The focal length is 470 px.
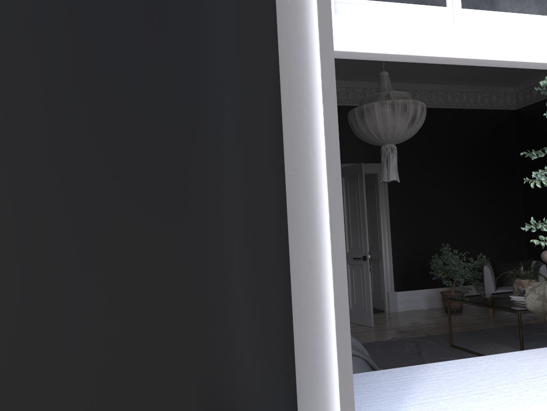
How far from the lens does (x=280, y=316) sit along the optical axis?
3.79 feet

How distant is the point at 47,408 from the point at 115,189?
49cm

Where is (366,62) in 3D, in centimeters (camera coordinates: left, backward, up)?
(-140, -714, 229)

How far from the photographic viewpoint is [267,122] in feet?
3.85

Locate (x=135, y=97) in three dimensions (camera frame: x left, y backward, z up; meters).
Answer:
(0.32, -1.09, 0.27)

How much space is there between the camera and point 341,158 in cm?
795

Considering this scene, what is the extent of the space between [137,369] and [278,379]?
1.09ft

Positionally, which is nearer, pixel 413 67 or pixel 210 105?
pixel 210 105

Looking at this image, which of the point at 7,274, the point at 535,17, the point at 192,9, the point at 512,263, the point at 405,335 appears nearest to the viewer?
the point at 7,274

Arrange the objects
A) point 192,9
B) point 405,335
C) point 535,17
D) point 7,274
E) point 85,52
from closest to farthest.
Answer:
point 7,274 < point 85,52 < point 192,9 < point 535,17 < point 405,335

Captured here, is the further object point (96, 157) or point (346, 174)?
point (346, 174)

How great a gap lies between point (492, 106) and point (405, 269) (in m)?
3.52

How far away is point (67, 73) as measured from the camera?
106 centimetres

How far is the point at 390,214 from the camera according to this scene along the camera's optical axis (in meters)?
8.13

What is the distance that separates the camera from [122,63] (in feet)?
3.58

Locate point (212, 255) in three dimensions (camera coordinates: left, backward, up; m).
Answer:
(0.14, -1.12, -0.10)

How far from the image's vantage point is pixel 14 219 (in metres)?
1.01

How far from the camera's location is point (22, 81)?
1033 millimetres

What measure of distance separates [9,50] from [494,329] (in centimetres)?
648

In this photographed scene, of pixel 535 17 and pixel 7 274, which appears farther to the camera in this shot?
pixel 535 17

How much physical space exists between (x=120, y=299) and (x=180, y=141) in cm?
39

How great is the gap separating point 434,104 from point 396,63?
5.34ft

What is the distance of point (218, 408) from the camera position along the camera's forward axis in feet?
3.61
